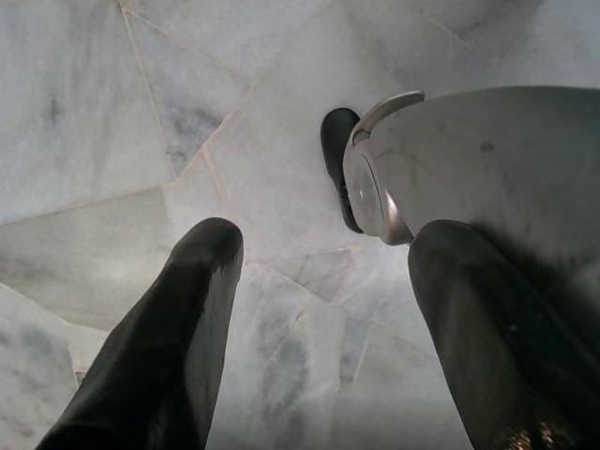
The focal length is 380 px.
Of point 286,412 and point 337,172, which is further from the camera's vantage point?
point 286,412

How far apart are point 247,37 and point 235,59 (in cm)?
3.5

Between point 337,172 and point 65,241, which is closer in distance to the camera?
point 337,172

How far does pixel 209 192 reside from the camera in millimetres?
607

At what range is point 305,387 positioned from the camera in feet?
2.23

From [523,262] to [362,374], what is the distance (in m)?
0.64

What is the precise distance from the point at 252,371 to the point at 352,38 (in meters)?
0.58

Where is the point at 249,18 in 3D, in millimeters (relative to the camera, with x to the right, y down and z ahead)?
(-76, -311, 552)

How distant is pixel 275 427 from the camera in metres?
0.70

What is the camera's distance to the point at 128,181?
2.000ft

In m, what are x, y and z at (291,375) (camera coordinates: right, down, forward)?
(-0.017, 0.268, 0.675)

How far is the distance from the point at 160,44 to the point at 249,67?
0.458 ft

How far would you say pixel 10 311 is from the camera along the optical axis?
664mm

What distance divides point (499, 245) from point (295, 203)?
52.1 cm

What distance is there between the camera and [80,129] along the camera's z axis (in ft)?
1.95

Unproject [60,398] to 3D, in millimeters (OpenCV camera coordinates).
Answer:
(-450, 322, 695)

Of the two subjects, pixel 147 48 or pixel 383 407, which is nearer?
pixel 147 48

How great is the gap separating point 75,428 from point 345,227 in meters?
0.55

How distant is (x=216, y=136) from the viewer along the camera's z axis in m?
0.59

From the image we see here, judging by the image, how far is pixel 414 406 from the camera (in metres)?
0.68

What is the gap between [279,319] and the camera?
2.138ft
